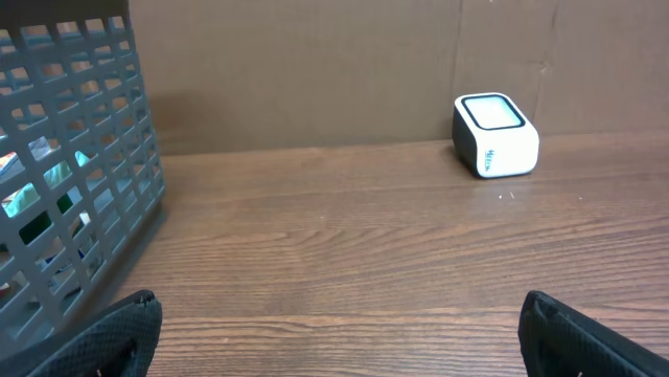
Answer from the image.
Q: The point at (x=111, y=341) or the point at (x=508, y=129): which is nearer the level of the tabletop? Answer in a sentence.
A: It's the point at (x=508, y=129).
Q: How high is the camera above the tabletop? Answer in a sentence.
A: The camera is at 248 mm.
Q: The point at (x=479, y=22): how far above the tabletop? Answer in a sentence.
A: Its height is 191 mm.
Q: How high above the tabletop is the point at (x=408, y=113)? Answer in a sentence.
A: It's 48 mm up.
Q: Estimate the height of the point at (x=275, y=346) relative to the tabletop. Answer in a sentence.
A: Its height is 0 mm.
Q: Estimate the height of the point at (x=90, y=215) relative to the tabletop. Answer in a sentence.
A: Its height is 97 mm.
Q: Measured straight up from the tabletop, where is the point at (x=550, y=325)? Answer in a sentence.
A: Its height is 174 mm.
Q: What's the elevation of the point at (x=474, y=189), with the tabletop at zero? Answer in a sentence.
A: Its height is 0 mm.
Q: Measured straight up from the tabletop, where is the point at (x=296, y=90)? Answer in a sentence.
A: Its height is 100 mm.
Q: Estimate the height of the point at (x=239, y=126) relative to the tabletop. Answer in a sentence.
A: Its height is 39 mm.
